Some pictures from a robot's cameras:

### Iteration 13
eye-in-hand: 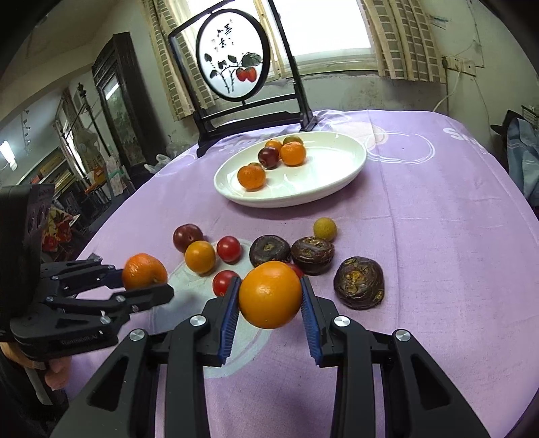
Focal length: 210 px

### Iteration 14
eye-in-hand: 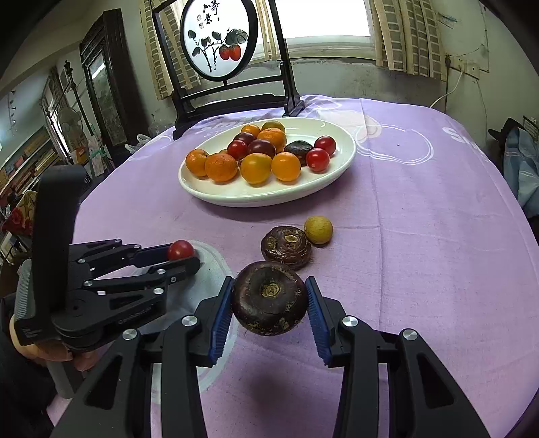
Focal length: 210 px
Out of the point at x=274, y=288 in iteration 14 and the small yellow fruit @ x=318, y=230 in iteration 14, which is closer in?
The point at x=274, y=288 in iteration 14 is closer.
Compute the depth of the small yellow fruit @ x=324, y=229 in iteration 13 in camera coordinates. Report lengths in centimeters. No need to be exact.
Maybe 21 centimetres.
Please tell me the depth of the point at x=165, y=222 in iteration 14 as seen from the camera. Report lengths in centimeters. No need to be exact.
That's 25 centimetres.
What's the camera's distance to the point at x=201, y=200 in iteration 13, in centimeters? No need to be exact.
37 centimetres, roughly.
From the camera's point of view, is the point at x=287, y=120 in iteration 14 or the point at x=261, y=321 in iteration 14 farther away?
The farther one is the point at x=287, y=120 in iteration 14.
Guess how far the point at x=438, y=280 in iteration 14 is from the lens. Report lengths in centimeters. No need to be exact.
13 centimetres or so.
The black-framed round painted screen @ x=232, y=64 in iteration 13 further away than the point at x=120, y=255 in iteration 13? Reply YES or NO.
YES
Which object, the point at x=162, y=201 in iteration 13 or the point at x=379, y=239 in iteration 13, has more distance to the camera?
The point at x=162, y=201 in iteration 13 is further away.
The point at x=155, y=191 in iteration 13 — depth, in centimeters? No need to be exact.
I'd estimate 48 centimetres.
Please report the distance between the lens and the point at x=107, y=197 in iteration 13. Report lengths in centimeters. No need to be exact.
Close to 257 centimetres.
